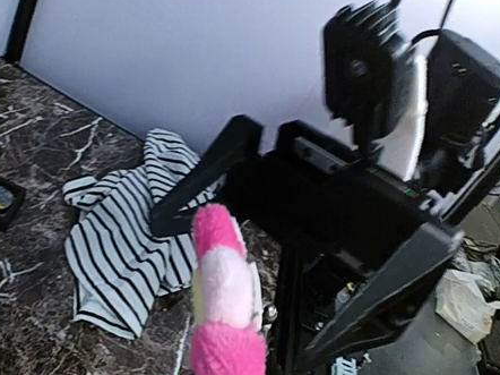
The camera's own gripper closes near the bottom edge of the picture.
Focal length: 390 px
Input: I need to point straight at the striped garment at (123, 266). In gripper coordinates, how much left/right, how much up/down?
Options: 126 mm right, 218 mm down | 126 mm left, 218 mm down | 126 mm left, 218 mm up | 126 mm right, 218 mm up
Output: 126 mm left, 218 mm down
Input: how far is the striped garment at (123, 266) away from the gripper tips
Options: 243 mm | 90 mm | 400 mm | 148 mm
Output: 400 mm
